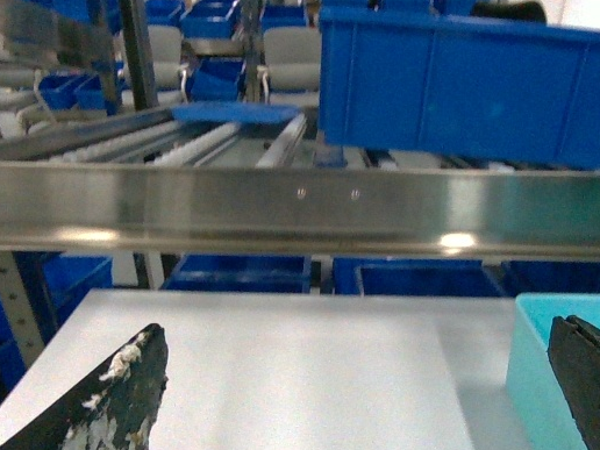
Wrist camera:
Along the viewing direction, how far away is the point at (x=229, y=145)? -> Maybe 1.050 m.
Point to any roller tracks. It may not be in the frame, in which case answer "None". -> (x=208, y=147)
